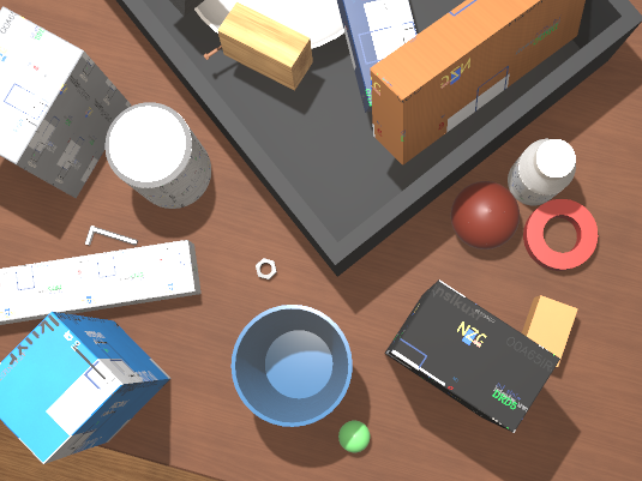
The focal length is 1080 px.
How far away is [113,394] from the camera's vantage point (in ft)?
2.374

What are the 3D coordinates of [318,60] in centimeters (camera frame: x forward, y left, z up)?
(93.8, 0.2, 15.7)

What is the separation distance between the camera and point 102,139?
917 millimetres

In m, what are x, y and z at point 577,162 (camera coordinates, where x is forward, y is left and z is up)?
(0.925, -0.220, 0.067)

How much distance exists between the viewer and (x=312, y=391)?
2.974ft

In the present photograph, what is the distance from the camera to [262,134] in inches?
36.71

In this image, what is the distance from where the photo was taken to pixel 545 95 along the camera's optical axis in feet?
2.658

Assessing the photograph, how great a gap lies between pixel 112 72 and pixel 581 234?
42.7 cm

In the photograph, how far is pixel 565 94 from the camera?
3.032 ft

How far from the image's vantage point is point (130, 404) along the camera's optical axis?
836mm

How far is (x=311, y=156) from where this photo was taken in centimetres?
92.9

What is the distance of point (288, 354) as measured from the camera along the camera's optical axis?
2.987 ft

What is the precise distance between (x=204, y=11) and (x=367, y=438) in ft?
1.250

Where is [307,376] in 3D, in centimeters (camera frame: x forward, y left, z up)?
(90.8, 1.1, -11.4)
